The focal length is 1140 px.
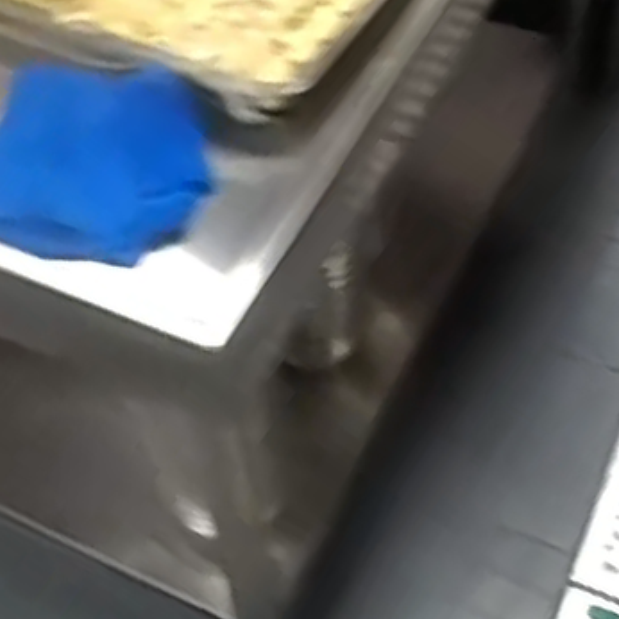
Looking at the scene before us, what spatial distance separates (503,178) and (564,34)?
273 millimetres

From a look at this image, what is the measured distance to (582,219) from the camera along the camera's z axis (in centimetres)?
181.6

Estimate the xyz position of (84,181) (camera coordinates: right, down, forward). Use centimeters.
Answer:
(-16.5, -9.4, 83.1)

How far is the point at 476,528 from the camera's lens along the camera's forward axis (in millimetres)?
1533

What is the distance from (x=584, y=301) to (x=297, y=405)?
1.862 feet

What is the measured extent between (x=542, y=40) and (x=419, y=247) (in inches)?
18.18

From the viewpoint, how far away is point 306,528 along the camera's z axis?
1.405 metres

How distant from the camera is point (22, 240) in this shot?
0.836m

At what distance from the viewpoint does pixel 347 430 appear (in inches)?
56.87

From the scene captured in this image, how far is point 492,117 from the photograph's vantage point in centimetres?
194.1

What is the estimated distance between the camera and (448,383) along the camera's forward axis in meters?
1.654

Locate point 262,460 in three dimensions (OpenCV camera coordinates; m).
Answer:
(-0.057, 0.179, 1.394)

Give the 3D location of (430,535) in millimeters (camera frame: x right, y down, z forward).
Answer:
(157, 292, 1530)

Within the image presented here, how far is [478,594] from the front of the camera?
1.479 metres

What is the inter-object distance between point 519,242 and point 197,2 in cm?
95.3

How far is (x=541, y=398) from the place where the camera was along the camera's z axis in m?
1.627
